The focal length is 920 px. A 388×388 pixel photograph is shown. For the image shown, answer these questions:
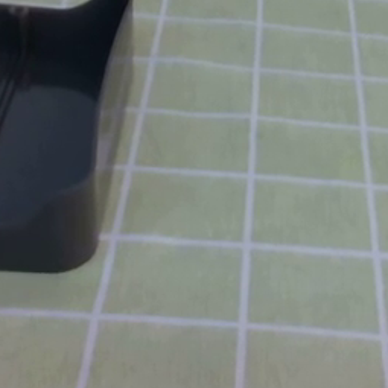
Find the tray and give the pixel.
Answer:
[50, 215]

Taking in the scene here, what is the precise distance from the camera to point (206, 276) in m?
0.339

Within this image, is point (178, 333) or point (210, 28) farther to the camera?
point (210, 28)

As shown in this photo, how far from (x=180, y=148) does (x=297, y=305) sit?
3.76 inches

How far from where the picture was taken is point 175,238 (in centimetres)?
35.2

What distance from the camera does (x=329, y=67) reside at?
1.453 ft

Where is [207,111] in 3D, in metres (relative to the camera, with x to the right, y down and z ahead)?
(0.006, -0.037, 0.411)

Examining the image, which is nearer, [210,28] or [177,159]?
[177,159]

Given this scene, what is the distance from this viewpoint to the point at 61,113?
0.406 meters

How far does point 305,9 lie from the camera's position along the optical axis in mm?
480

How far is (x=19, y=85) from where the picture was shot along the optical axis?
16.45 inches

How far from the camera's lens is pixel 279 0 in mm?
485

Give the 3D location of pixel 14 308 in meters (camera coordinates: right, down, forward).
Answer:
(-0.060, 0.039, 0.324)

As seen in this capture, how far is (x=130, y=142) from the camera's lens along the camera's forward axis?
393mm

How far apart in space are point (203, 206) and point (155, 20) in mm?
135

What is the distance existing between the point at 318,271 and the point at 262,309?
0.097 ft

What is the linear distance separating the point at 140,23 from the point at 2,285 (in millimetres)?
178
